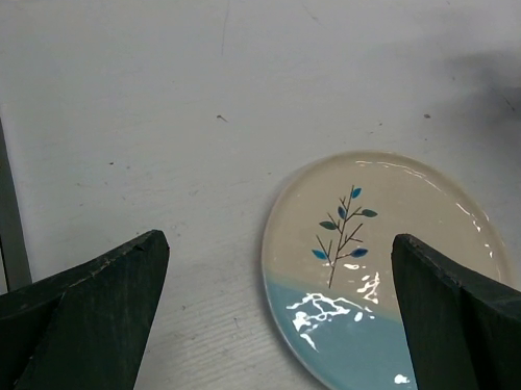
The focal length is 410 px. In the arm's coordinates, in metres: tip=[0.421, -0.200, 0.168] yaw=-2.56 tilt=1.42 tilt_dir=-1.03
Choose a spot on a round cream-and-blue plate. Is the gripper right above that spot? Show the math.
Round cream-and-blue plate: pixel (336, 221)
Where the gripper would land: (232, 330)
Offset right in the picture ≈ 0.074 m
Offset up in the picture ≈ 0.087 m
Picture right, in the arm's axes = (cos(yaw), sin(yaw)) = (cos(-2.56), sin(-2.56)) = (-0.836, -0.549)
Picture up, in the arm's axes = (-sin(yaw), cos(yaw)) = (0.549, -0.836)
Move = offset right * picture right + offset up * picture up = 0.074 * (-0.836, -0.549) + 0.087 * (0.549, -0.836) = (-0.014, -0.113) m
Target = tip + move = (0.421, -0.200) + (-0.014, -0.113) = (0.407, -0.313) m
Distance to move = sqrt((-0.014)^2 + (-0.113)^2) = 0.114 m
Lined up (within 0.02 m)? 0.114 >= 0.02, so no
